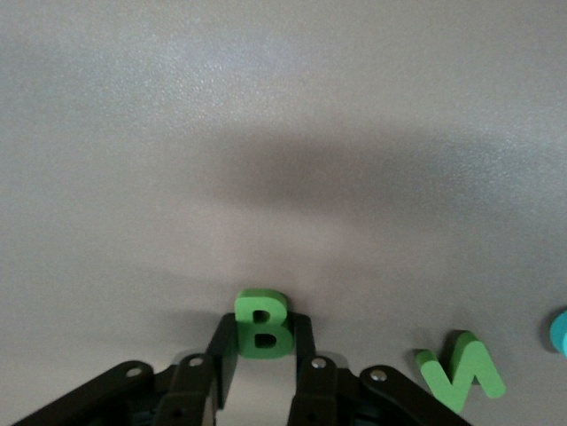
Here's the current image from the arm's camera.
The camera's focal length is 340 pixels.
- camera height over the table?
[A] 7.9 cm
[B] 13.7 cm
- B
